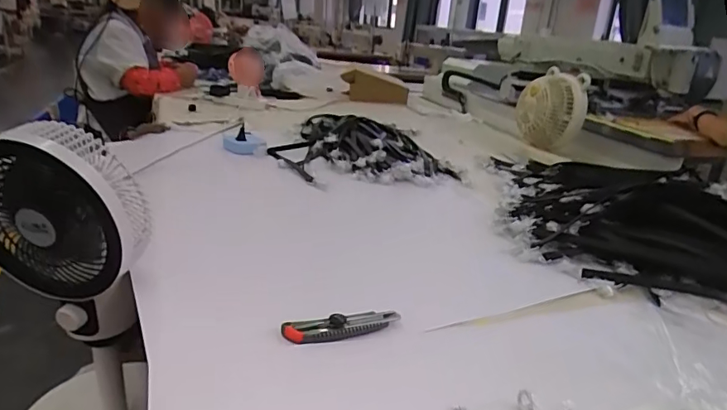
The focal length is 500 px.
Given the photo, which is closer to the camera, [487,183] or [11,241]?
[11,241]

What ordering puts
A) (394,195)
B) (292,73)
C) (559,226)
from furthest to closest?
(292,73) > (394,195) > (559,226)

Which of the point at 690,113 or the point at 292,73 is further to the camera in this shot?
the point at 292,73

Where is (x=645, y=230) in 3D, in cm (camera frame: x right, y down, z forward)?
(49.5, 4.5, 87.6)

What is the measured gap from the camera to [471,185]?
1231mm

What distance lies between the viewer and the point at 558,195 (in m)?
1.064

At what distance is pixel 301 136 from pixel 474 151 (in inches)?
21.30

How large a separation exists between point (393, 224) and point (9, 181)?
0.833 m

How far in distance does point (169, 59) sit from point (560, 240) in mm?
2121

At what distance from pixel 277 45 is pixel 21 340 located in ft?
6.064

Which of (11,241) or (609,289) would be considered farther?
(609,289)

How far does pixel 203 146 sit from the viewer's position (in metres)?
1.287

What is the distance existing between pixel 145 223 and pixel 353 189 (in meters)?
0.621

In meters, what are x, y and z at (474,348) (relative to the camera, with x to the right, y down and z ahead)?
(0.145, 0.187, 0.653)

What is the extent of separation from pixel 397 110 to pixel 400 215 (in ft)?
2.829

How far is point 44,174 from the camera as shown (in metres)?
0.573

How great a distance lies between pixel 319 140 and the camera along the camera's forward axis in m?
1.383

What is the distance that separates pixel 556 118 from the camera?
1425 mm

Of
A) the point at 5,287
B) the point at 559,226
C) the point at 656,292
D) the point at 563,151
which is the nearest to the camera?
the point at 656,292

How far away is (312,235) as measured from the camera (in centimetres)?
133.6

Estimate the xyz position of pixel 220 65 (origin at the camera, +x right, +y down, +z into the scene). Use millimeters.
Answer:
(-674, -660, 2366)

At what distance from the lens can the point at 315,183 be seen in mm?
1173

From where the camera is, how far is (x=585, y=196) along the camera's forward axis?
1018mm
